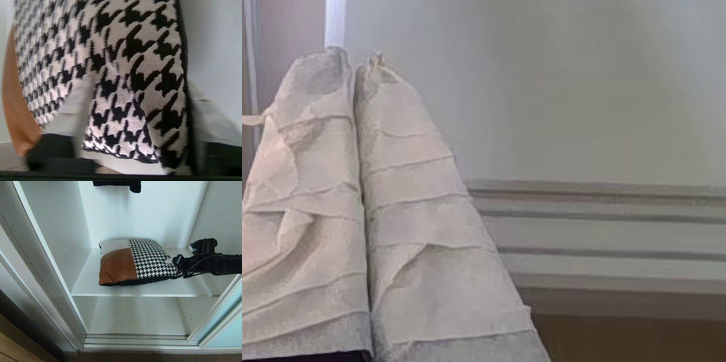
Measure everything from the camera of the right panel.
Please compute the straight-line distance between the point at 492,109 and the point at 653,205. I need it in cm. 17.4 cm
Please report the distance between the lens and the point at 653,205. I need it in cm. 84.3 cm
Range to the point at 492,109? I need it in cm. 86.2 cm
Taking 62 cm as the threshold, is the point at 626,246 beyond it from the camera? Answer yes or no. yes
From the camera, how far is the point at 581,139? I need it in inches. 34.1 in
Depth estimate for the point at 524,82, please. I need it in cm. 89.0 cm
